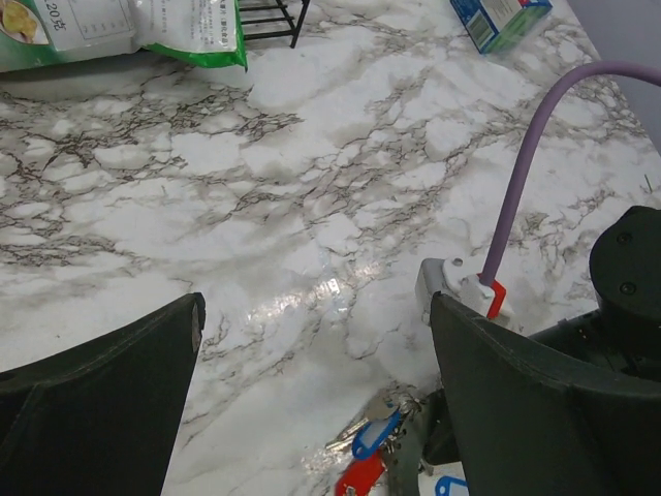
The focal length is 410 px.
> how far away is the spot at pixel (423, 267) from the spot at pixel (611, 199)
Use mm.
Estimated: 431 millimeters.
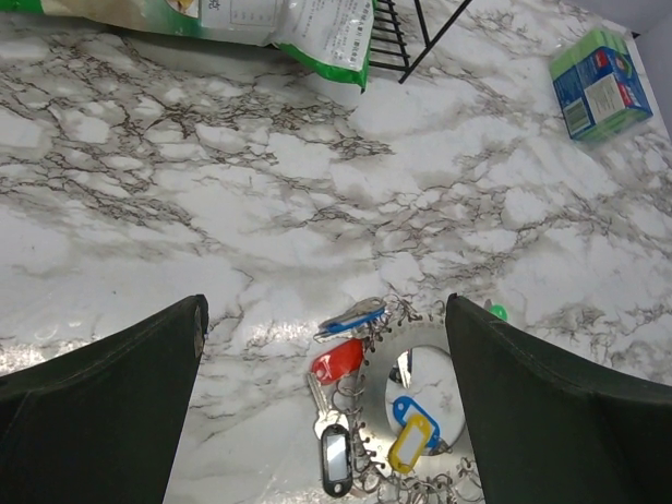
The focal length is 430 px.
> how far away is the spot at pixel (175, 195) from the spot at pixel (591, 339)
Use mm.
Estimated: 445 millimeters.
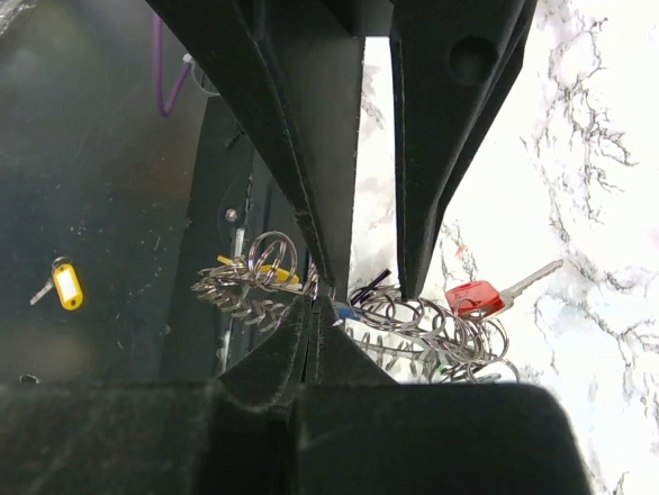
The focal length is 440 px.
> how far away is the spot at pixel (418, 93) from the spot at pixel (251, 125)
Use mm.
Estimated: 39 millimeters.
